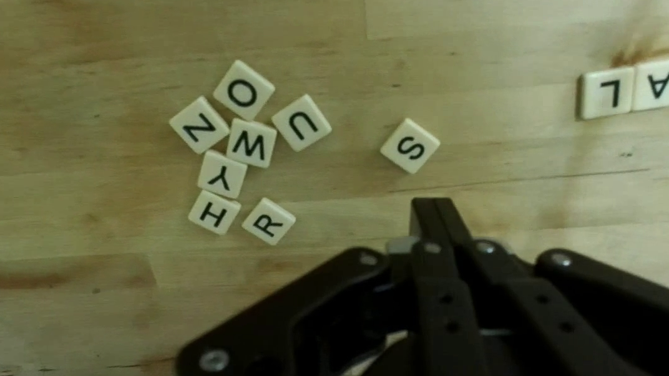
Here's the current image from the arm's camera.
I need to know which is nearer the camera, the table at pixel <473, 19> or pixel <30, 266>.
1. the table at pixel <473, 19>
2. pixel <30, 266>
1
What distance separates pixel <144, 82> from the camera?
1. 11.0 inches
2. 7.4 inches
2
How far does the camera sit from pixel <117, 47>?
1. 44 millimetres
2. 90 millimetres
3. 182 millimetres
3
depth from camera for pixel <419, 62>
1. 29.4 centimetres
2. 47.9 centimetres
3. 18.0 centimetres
3
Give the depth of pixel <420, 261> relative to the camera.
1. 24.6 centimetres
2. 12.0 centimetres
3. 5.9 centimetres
2
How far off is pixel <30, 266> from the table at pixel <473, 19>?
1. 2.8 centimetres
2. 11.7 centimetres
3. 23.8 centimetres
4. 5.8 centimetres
3
